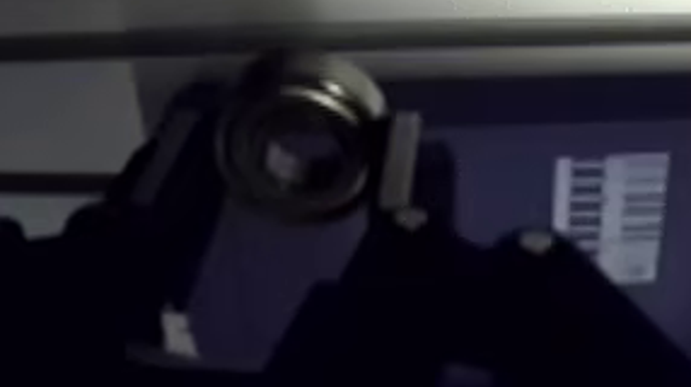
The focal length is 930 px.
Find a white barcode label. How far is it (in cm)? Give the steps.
Location: (605, 187)
Edge pixels: (554, 218), (663, 218)
Size in the image = 663 - 554 = 109 px
Actual size: about 3.6 cm
Distance from the camera = focal length * actual size / size in the image = 930 * 3.6 / 109 = 30.7 cm
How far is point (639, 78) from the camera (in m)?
0.277
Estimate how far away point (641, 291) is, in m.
0.305
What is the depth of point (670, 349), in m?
0.104
